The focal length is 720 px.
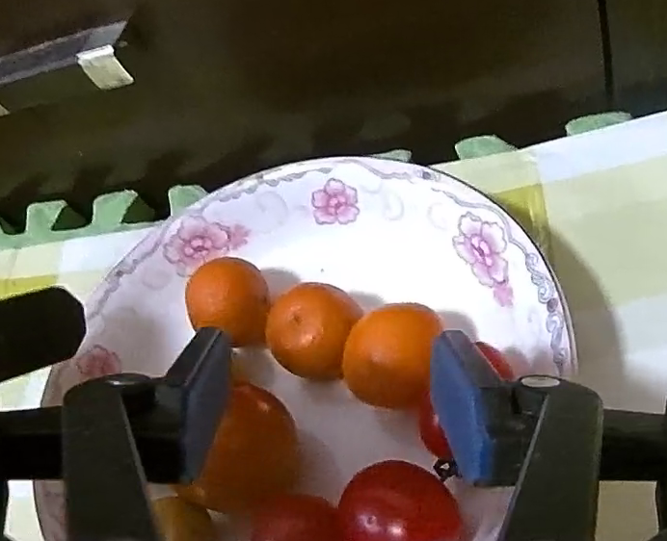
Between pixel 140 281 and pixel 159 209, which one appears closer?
pixel 140 281

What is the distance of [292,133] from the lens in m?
0.305

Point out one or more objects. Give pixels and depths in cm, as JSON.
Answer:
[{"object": "floral plate", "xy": [543, 280], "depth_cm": 20.3}]

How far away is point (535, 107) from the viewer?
0.903 feet

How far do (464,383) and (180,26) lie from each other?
0.676 ft

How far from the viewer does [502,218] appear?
22.0 centimetres

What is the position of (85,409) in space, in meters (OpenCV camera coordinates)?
(-0.033, 0.019, 0.090)

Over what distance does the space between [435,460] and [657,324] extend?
0.274 feet

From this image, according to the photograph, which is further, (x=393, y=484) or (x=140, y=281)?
(x=140, y=281)

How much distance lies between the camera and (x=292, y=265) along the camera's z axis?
0.893 feet

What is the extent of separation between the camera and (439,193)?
0.239 meters

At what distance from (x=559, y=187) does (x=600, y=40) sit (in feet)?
0.189

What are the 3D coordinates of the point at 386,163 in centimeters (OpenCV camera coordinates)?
(1.9, -3.8, 25.2)

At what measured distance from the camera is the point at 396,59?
0.877 ft

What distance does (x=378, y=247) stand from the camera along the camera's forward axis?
259 mm

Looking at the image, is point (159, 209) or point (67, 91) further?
point (159, 209)

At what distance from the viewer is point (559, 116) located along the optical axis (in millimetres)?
278
